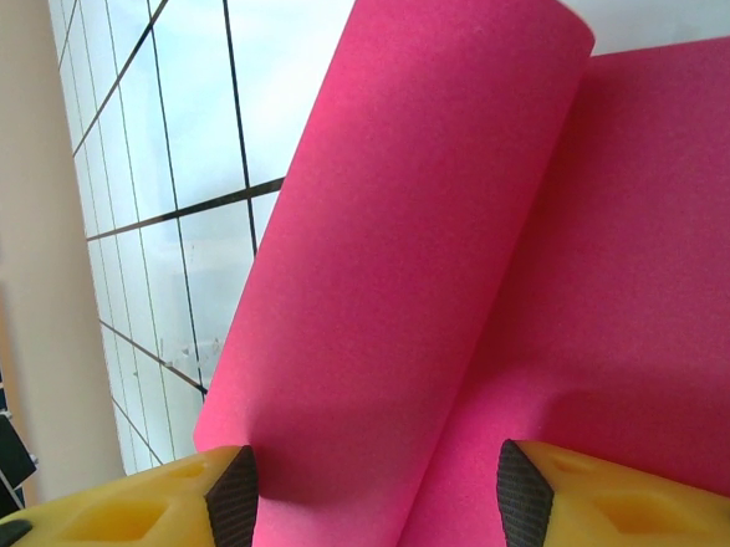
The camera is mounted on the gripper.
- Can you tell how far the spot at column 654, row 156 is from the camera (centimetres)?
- Around 6.9 cm.
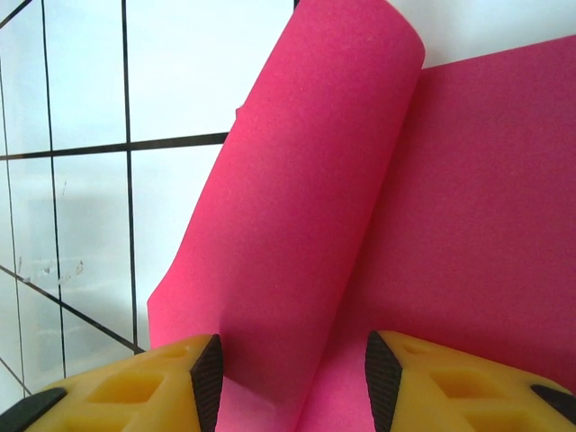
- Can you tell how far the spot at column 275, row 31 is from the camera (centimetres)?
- Around 10.7 cm.
